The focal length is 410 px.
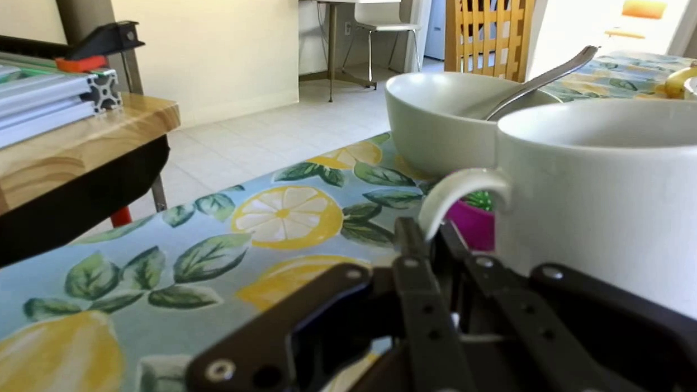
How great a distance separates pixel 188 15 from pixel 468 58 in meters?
1.79

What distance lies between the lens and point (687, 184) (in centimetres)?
11.3

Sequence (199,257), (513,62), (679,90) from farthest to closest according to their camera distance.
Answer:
(513,62) > (679,90) > (199,257)

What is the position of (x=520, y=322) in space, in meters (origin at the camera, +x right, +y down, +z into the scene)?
(0.039, 0.029, 0.092)

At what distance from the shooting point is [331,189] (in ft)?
1.04

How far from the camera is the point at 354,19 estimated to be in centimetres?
359.3

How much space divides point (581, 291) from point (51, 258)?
256mm

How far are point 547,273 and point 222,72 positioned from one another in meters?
2.62

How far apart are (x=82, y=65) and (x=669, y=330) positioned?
0.48 metres

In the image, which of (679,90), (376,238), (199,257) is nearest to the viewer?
(199,257)

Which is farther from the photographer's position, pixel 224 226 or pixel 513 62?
pixel 513 62

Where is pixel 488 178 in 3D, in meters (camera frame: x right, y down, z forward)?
(0.052, -0.007, 0.150)

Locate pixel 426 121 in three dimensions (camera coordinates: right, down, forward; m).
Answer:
(0.057, -0.054, 0.297)

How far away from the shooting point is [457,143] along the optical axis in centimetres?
29.3

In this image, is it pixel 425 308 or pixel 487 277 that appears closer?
pixel 425 308

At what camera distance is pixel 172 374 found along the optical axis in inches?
6.65

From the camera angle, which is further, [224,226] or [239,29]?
[239,29]

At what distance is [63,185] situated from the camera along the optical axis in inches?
13.66

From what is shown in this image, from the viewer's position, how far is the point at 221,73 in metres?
2.49

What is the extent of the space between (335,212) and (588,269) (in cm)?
18.1

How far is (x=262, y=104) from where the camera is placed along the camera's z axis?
2792 mm

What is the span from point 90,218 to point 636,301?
0.42 m

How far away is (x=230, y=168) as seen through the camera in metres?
2.00
